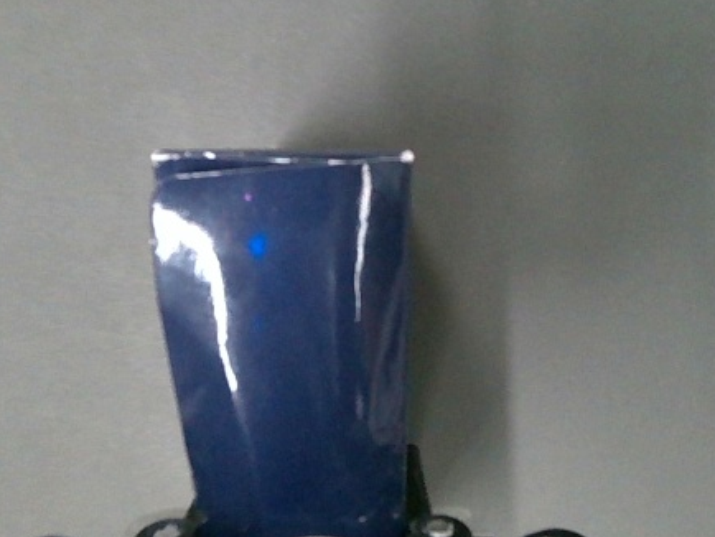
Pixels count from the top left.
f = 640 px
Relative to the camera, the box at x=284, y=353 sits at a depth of 110 mm.
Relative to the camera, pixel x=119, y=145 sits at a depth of 187 mm.
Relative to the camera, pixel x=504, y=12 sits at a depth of 183 mm.
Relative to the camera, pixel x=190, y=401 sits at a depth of 115 mm.
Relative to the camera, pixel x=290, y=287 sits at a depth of 107 mm.
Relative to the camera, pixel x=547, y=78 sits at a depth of 187 mm.
